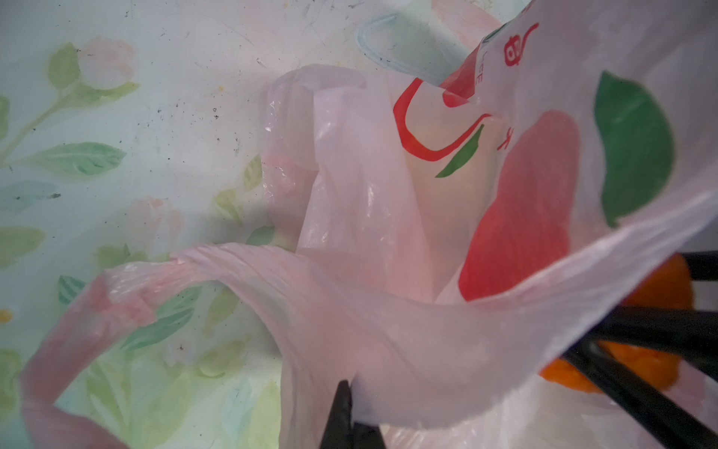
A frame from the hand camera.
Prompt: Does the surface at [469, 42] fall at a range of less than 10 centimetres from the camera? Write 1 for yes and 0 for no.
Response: 0

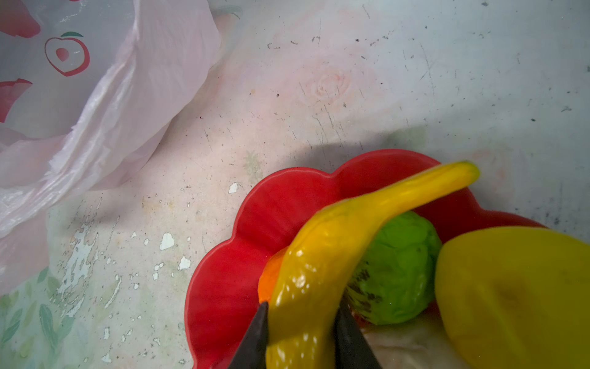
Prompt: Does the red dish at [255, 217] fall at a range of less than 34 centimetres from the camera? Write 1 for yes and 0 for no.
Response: 1

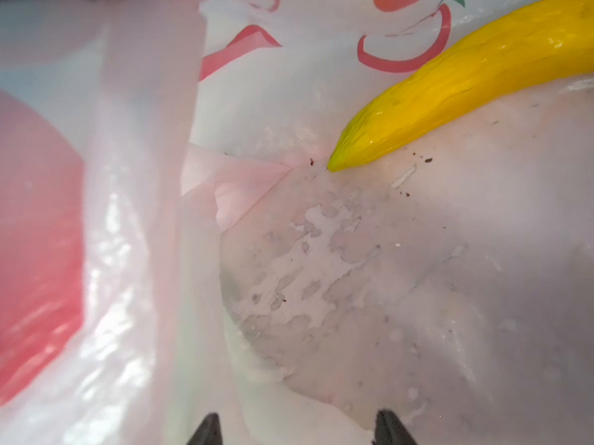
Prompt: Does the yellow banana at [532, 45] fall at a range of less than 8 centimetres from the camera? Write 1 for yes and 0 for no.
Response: 0

